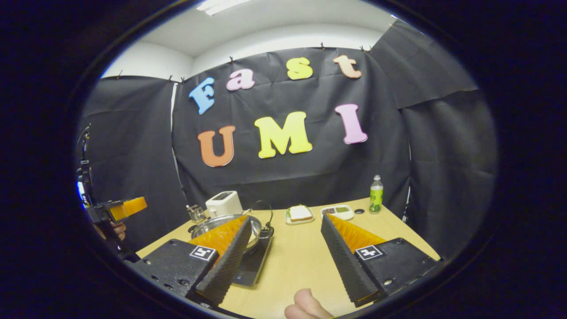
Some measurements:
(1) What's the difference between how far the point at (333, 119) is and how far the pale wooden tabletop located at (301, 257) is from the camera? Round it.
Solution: 0.49 meters.
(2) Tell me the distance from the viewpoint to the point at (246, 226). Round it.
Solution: 0.13 meters.
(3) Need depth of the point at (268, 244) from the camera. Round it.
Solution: 0.45 meters.
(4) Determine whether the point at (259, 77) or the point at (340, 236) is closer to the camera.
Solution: The point at (340, 236).
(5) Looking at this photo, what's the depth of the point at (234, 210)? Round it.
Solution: 0.75 meters.
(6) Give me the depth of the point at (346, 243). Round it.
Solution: 0.08 meters.
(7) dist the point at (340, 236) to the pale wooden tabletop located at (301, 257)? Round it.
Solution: 0.43 meters.
